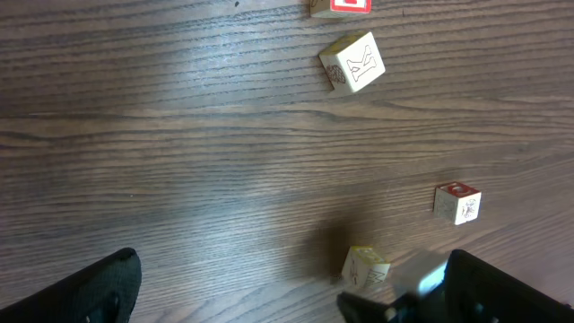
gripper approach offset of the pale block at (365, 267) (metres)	0.129
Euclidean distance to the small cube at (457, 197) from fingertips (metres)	0.249
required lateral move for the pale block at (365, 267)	right
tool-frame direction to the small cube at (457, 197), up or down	down
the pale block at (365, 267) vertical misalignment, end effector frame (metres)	0.135 down
